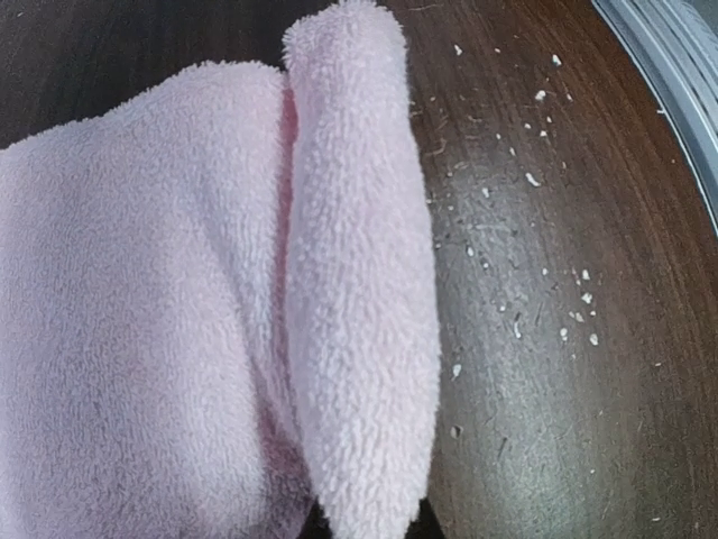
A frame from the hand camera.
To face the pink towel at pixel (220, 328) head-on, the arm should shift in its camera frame up.
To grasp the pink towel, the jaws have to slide left.
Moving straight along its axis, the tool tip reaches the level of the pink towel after 1.2 centimetres.
